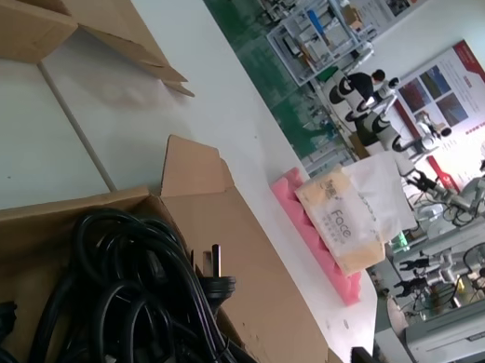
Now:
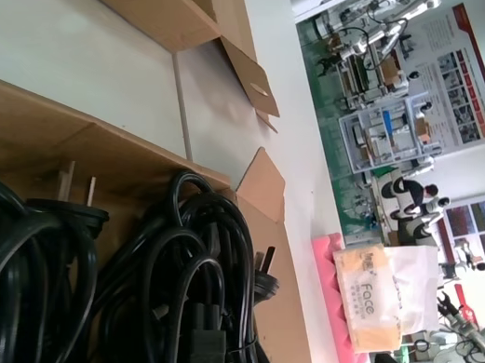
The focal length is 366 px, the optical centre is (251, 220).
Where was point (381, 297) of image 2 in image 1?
[353, 218]
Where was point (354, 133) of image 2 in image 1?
[286, 45]
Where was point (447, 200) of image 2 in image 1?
[396, 80]
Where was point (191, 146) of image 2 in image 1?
[98, 156]
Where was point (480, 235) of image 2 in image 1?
[436, 102]
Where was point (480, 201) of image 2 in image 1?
[427, 69]
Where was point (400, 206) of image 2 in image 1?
[352, 106]
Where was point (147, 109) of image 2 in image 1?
[31, 143]
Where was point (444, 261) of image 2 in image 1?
[410, 139]
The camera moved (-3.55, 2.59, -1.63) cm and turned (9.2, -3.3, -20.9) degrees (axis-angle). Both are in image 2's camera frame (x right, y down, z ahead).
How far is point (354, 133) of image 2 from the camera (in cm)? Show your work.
Match in image 1: (286, 45)
Lens distortion: small
With the camera's turn undone = (286, 45) rotated by (-9.2, 3.3, 20.9) degrees = (352, 136)
Parallax in y = 136 - 133 = 3 px, too small to triangulate
Depth by eye ≈ 528.8 cm
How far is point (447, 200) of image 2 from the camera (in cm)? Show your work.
Match in image 1: (396, 80)
Lens distortion: small
With the camera's turn undone = (396, 80) rotated by (-9.2, 3.3, 20.9) degrees = (445, 203)
Parallax in y = 203 - 200 = 3 px, too small to triangulate
Depth by eye ≈ 494.0 cm
